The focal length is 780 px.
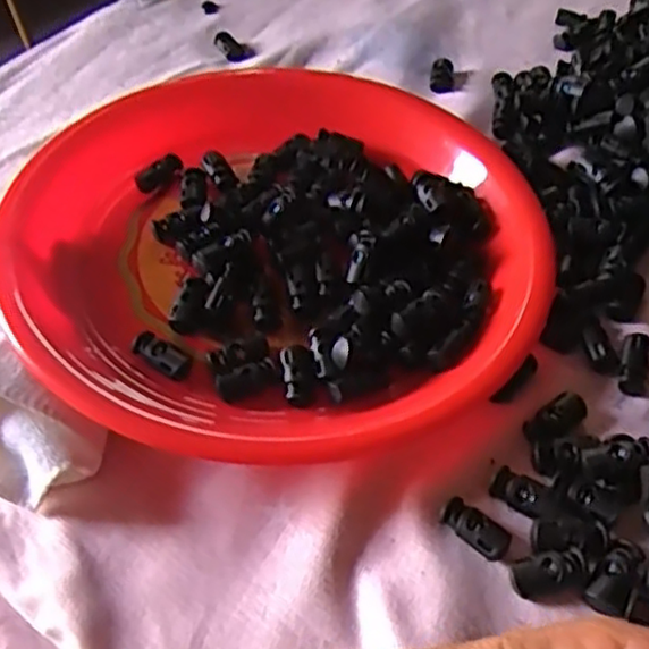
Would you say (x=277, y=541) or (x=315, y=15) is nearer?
(x=277, y=541)

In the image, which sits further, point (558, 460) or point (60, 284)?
point (60, 284)

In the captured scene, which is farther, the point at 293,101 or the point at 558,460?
the point at 293,101

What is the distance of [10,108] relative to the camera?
504 millimetres

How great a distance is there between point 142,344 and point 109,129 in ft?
0.45

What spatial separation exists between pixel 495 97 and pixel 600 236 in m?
0.14

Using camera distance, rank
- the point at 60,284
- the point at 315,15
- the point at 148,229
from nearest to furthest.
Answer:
1. the point at 60,284
2. the point at 148,229
3. the point at 315,15

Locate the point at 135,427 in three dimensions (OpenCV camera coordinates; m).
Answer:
(-0.080, 0.044, 0.330)

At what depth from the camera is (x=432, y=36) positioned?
53.3 centimetres

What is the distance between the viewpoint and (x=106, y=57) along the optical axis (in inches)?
20.95

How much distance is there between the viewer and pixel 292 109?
1.436 ft

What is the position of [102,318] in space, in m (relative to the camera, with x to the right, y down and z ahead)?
(-0.102, -0.003, 0.357)

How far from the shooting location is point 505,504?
310 mm

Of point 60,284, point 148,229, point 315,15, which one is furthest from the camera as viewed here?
point 315,15

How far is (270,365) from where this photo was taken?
34.1 centimetres

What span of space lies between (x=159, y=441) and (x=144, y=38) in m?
0.33

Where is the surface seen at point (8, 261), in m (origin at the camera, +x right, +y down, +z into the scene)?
(-0.144, -0.029, 0.355)

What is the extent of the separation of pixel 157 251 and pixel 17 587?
0.552ft

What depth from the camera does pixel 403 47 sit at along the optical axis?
0.53m

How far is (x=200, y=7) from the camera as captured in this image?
571 millimetres

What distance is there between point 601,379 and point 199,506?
7.21 inches

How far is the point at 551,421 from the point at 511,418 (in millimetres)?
17

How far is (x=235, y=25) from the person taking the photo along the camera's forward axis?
21.79 inches
